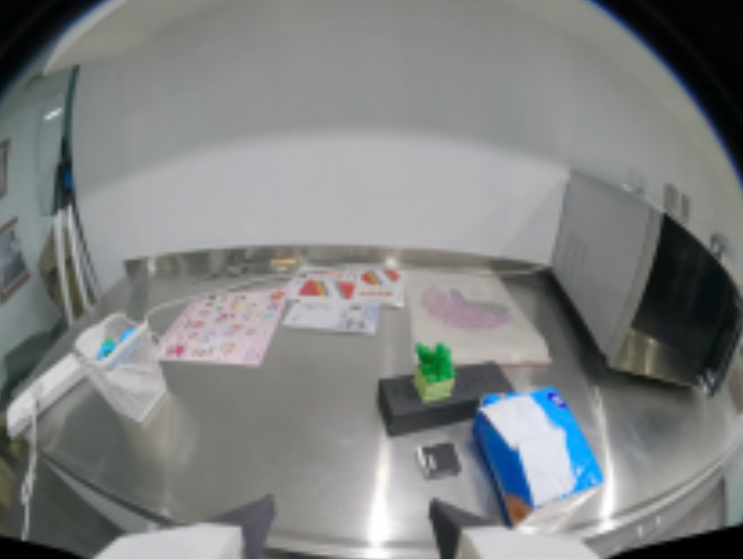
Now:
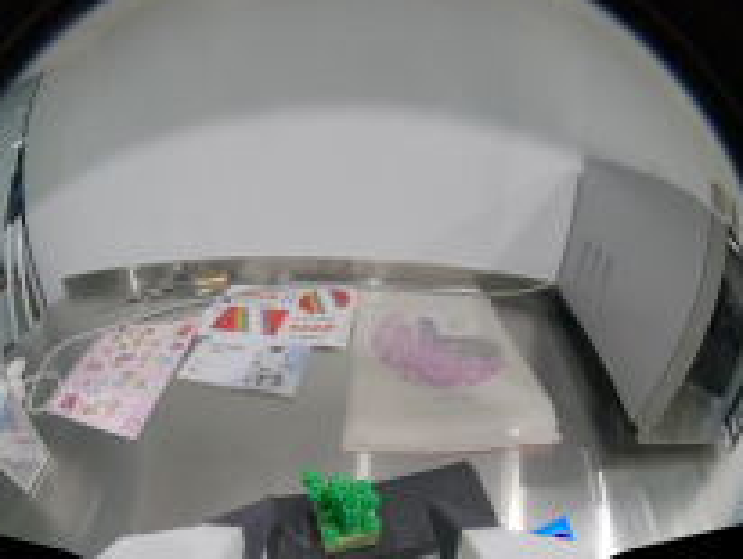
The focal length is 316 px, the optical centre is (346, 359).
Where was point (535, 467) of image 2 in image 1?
[539, 377]
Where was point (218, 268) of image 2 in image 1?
[289, 252]
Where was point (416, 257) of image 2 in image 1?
[444, 246]
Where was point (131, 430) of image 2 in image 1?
[254, 360]
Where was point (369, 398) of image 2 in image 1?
[426, 334]
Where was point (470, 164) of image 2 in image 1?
[484, 177]
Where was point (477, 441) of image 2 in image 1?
[497, 359]
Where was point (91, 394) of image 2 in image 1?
[202, 342]
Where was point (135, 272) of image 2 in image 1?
[207, 254]
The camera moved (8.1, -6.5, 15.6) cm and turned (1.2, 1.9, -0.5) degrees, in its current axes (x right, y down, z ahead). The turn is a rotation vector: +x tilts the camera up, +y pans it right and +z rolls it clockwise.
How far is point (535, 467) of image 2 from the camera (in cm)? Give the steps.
In image 1: (539, 377)
Lens distortion: too large to triangulate
Depth ≈ 24.0 cm
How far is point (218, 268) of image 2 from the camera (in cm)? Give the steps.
In image 1: (289, 252)
Lens distortion: too large to triangulate
Depth ≈ 52.3 cm
